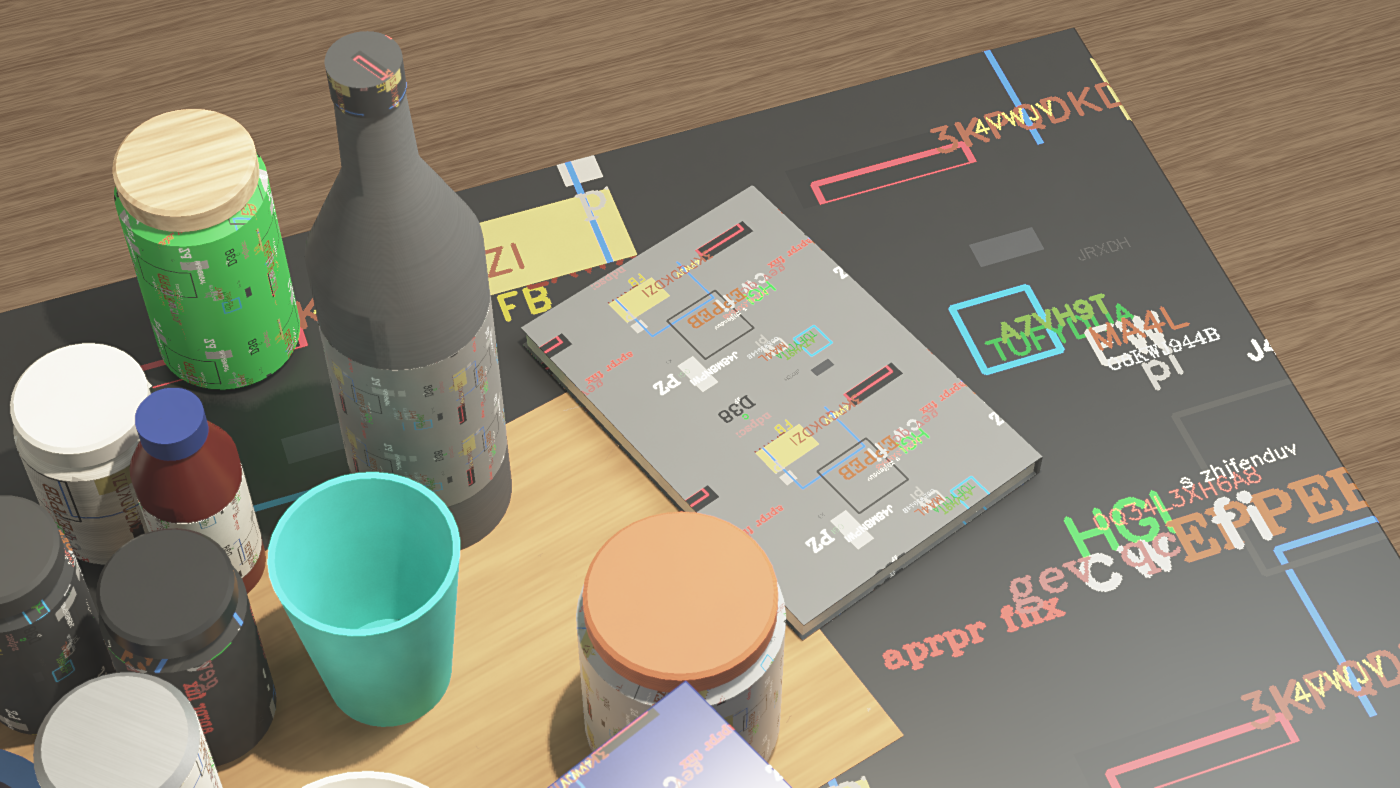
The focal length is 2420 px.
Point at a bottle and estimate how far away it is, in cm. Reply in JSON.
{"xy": [194, 479], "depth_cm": 106.5}
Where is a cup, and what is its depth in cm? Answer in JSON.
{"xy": [369, 581], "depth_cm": 110.9}
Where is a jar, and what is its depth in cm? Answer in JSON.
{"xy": [190, 633], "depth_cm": 100.2}
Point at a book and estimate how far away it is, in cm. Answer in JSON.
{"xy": [781, 404], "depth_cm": 118.9}
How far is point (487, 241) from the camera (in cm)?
127.0
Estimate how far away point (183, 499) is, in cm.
106.8
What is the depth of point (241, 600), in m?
1.031
